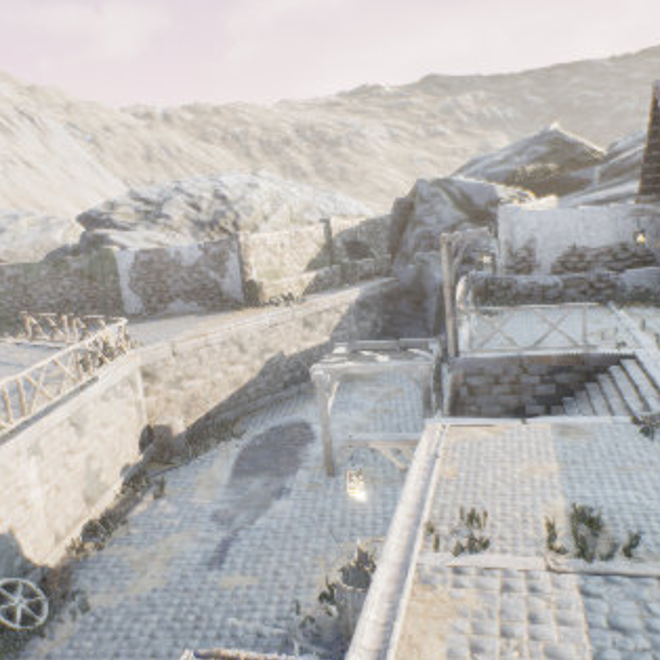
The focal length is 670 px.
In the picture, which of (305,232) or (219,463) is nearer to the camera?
(219,463)

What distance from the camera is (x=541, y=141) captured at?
37.2 meters

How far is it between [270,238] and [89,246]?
30.9 feet

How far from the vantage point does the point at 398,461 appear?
12.6 m

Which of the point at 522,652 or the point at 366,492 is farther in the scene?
the point at 366,492

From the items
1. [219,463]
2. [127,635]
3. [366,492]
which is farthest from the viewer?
[219,463]

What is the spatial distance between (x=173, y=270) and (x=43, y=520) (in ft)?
52.8

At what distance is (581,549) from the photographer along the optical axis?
24.3ft

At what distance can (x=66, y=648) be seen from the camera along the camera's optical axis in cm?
1188

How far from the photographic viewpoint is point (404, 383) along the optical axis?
87.9 feet

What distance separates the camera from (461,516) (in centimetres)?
859

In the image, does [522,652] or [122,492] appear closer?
[522,652]

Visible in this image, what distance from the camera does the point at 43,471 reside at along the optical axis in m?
14.8

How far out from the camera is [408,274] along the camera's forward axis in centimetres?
3122

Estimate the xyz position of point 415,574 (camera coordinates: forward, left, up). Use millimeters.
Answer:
(7414, -905, -2676)

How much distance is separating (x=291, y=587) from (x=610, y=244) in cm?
1487

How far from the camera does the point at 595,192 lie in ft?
111

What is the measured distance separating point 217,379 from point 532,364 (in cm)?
1161

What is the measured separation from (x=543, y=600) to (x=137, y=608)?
8.97 m

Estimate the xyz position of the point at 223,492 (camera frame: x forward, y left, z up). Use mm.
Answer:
(18019, 2917, -4420)

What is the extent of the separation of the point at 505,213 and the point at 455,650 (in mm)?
18452

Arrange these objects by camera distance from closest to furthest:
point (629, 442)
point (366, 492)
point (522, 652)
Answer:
point (522, 652) → point (629, 442) → point (366, 492)

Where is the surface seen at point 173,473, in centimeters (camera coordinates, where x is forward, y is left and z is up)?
(1967, 470, -429)
